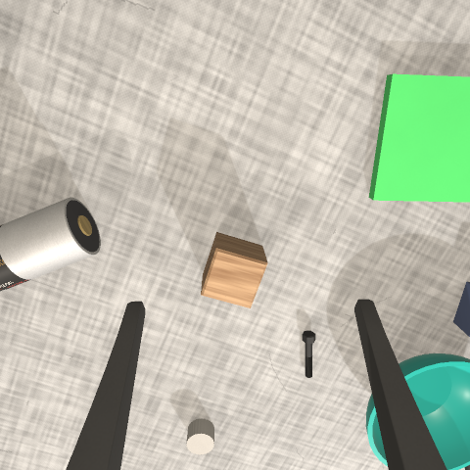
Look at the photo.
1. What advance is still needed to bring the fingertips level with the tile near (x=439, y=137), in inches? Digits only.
4.0
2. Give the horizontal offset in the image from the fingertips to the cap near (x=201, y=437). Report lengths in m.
left: 0.029
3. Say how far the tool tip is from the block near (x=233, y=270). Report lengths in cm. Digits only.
6.4
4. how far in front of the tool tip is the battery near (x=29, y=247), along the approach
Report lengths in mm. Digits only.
47
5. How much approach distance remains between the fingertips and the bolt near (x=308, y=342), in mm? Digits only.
35
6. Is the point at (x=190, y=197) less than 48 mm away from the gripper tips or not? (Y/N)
N
